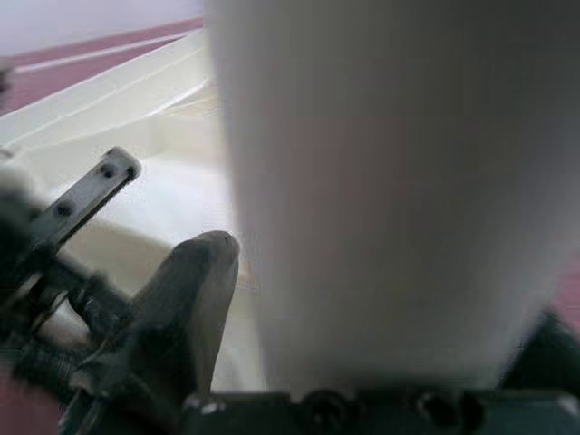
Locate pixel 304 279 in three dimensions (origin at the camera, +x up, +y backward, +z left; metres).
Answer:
(-0.015, -0.082, -0.003)

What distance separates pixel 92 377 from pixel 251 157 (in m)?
0.053

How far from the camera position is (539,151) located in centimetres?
5.5

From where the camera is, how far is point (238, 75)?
65 mm

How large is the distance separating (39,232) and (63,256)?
0.040 feet

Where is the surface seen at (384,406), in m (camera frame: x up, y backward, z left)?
(-0.032, -0.061, -0.016)

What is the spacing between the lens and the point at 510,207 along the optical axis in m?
0.061

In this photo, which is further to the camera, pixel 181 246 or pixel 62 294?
pixel 62 294

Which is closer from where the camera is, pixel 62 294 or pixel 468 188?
pixel 468 188

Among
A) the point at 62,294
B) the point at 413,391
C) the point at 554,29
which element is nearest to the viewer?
the point at 554,29

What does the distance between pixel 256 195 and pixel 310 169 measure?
0.57 inches

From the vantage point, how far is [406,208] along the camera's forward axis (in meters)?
0.062

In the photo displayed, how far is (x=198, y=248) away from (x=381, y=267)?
0.040 m

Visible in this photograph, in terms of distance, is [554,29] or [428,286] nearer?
[554,29]

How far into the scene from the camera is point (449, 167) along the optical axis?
5.7 cm

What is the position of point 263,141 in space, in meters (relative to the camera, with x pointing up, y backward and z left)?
(0.014, -0.070, 0.005)

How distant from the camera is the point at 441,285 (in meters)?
0.070

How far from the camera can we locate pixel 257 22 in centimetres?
5.8

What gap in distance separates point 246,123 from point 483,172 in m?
0.041

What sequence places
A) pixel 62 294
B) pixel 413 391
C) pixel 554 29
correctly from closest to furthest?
1. pixel 554 29
2. pixel 413 391
3. pixel 62 294

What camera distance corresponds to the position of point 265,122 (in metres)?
0.068

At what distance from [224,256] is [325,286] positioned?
0.024m

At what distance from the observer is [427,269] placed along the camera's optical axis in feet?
0.225
